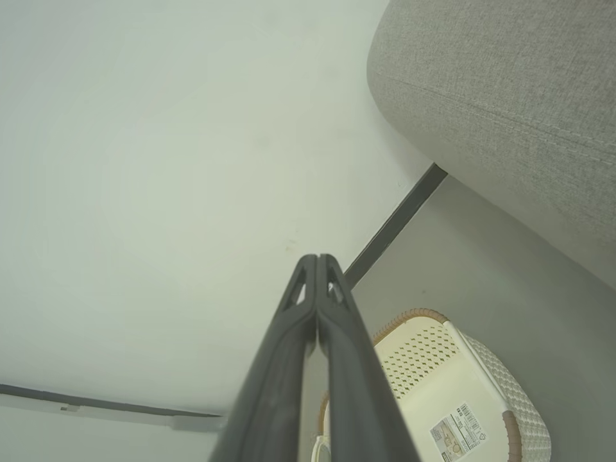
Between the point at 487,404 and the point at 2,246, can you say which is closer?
the point at 487,404

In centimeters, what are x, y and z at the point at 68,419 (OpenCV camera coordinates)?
(-59.4, 46.6, 75.6)

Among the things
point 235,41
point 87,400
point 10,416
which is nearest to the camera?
point 235,41

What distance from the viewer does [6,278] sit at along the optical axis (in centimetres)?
61.3

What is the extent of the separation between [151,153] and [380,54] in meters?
0.386

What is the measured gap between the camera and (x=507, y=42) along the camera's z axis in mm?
198

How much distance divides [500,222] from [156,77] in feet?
1.926

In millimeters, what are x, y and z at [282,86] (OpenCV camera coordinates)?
(-38, -228, 518)

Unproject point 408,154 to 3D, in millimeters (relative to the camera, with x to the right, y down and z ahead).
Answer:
(200, -150, 619)

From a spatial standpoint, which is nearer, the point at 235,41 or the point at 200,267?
the point at 235,41

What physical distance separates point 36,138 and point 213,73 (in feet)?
0.948

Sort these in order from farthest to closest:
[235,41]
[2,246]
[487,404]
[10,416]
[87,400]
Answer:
[87,400], [10,416], [2,246], [235,41], [487,404]

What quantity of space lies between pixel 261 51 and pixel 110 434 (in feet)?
3.099

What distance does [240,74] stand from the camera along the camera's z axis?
1.638 ft

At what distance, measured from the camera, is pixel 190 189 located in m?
0.586

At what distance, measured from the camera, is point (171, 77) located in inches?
19.20

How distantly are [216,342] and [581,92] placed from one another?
840mm

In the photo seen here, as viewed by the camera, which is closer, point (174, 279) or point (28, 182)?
point (28, 182)

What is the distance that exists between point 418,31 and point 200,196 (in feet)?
1.438

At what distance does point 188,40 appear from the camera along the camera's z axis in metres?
0.466

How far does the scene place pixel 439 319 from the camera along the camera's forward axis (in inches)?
15.04

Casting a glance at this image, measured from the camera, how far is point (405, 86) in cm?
32.7

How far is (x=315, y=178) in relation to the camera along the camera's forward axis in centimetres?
61.2
